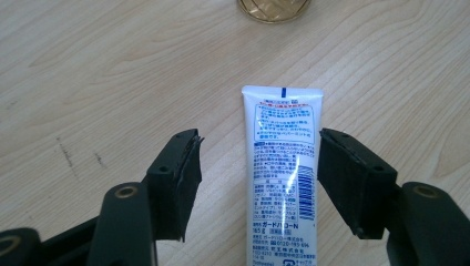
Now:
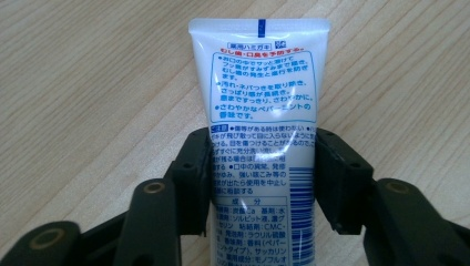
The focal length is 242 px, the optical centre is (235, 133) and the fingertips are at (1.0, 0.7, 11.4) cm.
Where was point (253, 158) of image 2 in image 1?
[278, 159]
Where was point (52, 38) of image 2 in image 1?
[158, 90]
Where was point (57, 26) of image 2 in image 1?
[161, 83]
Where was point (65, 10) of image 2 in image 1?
[167, 75]
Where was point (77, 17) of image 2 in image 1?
[173, 79]
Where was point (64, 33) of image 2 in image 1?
[165, 88]
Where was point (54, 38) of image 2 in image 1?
[159, 90]
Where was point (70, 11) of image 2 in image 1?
[170, 76]
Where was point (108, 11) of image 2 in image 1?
[192, 77]
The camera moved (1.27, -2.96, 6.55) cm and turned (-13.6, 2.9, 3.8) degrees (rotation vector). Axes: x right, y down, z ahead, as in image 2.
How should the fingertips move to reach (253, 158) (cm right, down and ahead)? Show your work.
Same point in image 1: (278, 159)
Lens distortion: small
Corrected for the turn = (278, 159) rotated by (13.6, -2.9, -3.8) degrees = (265, 99)
Shift in y = 99 − 158 = -59 px
Pixels from centre = 99 − 133 = -34 px
Depth = (focal length × move down − pixels from centre × move ahead) / shift = (242 × (-2.96) − (-34) × 6.55) / (-59) = (-716.32 − (-222.7)) / (-59) = -493.62 / (-59) = 8.4 cm
Right of the camera = (x − centre x) × depth / focal length = (253 − 235) × 8.4 / 242 = 0.6 cm
Down from the camera = (y − centre y) × depth / focal length = (158 − 133) × 8.4 / 242 = 0.9 cm
From the fingertips = (right, down, depth) − fingertips = (0.6, 0.9, 8.4) − (1.0, 0.7, 11.4) = (-0.4, 0.2, -3.0) cm
Would the fingertips close on that exact spot? maybe
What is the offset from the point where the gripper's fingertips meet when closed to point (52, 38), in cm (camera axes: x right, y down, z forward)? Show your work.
Same point in image 1: (158, 90)
Lens distortion: small
Corrected for the turn = (158, 90) rotated by (13.6, -2.9, -3.8) degrees = (133, 32)
Shift in x = 133 − 52 = 81 px
Pixels from centre = 133 − 235 = -102 px
Depth = (focal length × move right − pixels from centre × move ahead) / shift = (242 × 1.27 − (-102) × 6.55) / 81 = (307.34 − (-668.1)) / 81 = 975.44 / 81 = 12.0 cm
Right of the camera ≈ -9.2 cm
Down from the camera ≈ -4.8 cm
From the fingertips = (right, down, depth) − fingertips = (-9.2, -4.8, 12.0) − (1.0, 0.7, 11.4) = (-10.2, -5.5, 0.6) cm
Would the fingertips close on that exact spot? no
